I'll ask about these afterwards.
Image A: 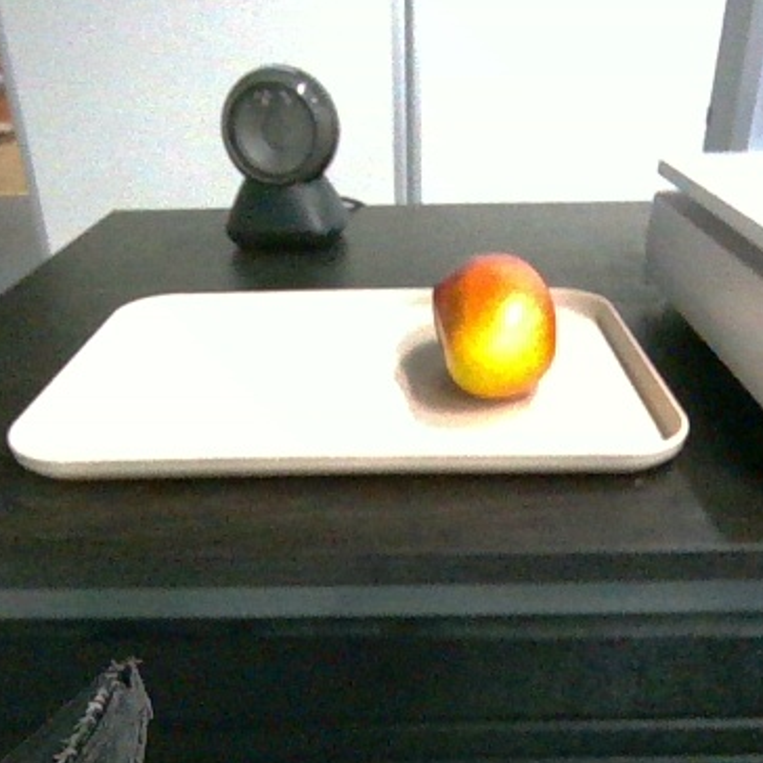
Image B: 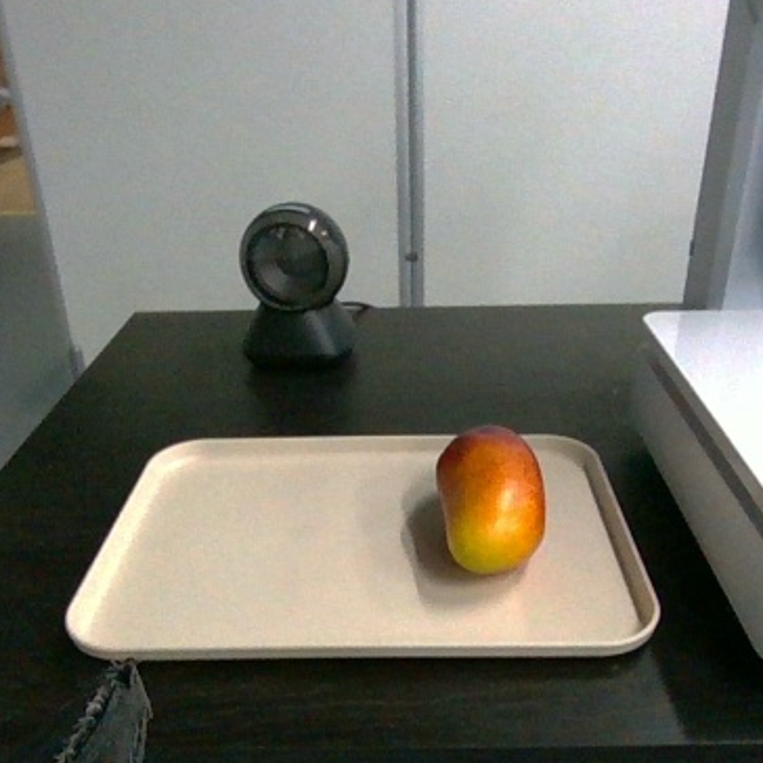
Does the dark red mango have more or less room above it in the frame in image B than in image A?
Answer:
more
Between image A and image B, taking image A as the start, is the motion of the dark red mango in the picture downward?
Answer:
yes
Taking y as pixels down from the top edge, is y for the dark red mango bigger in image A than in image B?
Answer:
no
